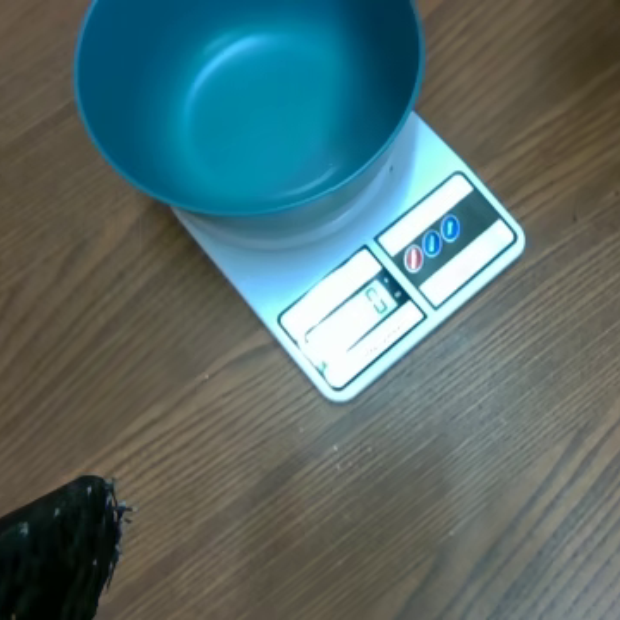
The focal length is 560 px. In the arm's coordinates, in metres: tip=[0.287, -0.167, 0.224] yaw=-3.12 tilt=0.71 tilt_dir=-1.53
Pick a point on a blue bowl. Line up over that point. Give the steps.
Blue bowl: pixel (247, 95)
Going straight down, the gripper lands at: (395, 472)
Offset right in the image ≈ -0.089 m
Offset up in the image ≈ 0.216 m
Image right, in the arm's axes = (cos(yaw), sin(yaw)) = (cos(-3.12), sin(-3.12)) = (-1.000, -0.022)
Image up, in the arm's axes = (-sin(yaw), cos(yaw)) = (0.022, -1.000)
Move = offset right * image right + offset up * image up = -0.089 * (-1.000, -0.022) + 0.216 * (0.022, -1.000) = (0.094, -0.214) m
Goal = tip + move = (0.287, -0.167) + (0.094, -0.214) = (0.381, -0.381) m
Distance to move = sqrt(0.094^2 + (-0.214)^2) = 0.234 m
Already lined up (within 0.02 m)? 0.234 >= 0.02, so no
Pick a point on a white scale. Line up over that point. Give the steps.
White scale: pixel (355, 276)
Going straight down, the gripper lands at: (395, 472)
Offset right in the image ≈ -0.024 m
Offset up in the image ≈ 0.111 m
Image right, in the arm's axes = (cos(yaw), sin(yaw)) = (cos(-3.12), sin(-3.12)) = (-1.000, -0.022)
Image up, in the arm's axes = (-sin(yaw), cos(yaw)) = (0.022, -1.000)
Move = offset right * image right + offset up * image up = -0.024 * (-1.000, -0.022) + 0.111 * (0.022, -1.000) = (0.026, -0.110) m
Goal = tip + move = (0.287, -0.167) + (0.026, -0.110) = (0.313, -0.277) m
Distance to move = sqrt(0.026^2 + (-0.110)^2) = 0.113 m
Already lined up (within 0.02 m)? 0.113 >= 0.02, so no
